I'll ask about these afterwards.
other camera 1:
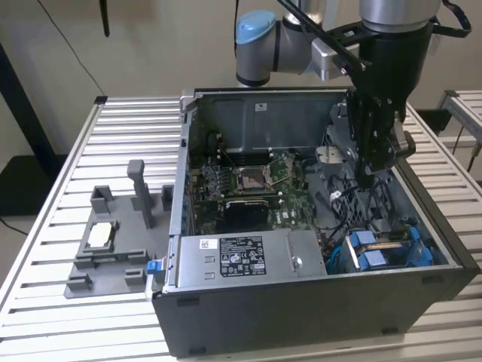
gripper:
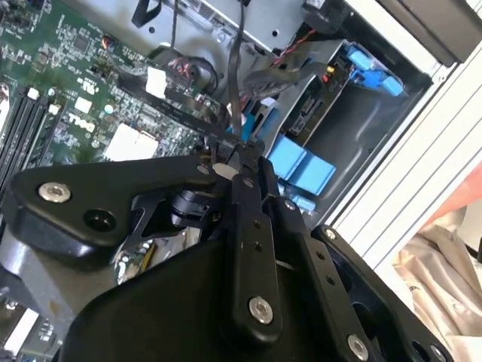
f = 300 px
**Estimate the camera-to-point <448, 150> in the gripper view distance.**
429 mm.

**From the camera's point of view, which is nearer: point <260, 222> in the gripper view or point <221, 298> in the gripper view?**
Point <221, 298> in the gripper view.

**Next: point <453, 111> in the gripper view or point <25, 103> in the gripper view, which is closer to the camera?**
Point <25, 103> in the gripper view.

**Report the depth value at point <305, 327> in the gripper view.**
74 mm.

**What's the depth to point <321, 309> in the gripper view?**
73 mm.

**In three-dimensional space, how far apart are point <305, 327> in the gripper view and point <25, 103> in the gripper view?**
322 mm.

